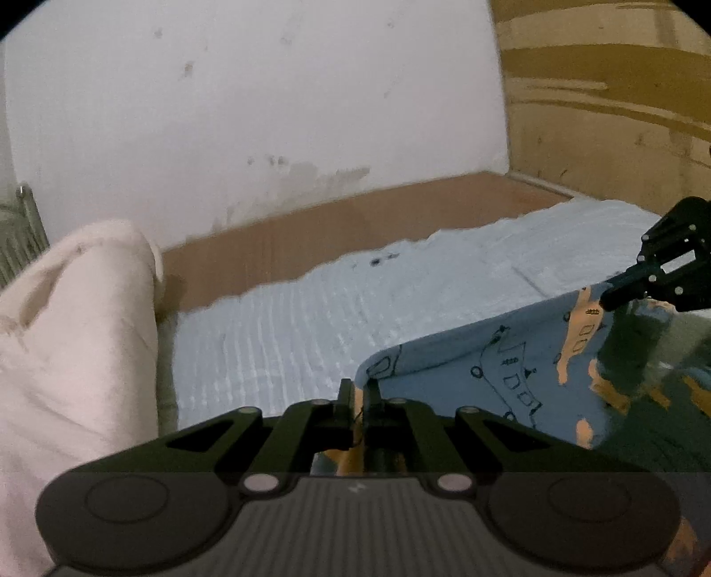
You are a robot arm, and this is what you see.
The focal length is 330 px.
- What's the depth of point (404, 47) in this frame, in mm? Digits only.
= 1076
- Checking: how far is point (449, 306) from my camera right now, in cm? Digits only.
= 46.2
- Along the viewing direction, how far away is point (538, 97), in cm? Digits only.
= 105.1
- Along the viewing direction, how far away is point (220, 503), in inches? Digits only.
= 2.0
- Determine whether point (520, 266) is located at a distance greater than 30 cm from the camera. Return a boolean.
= True
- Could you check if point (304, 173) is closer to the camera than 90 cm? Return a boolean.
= False
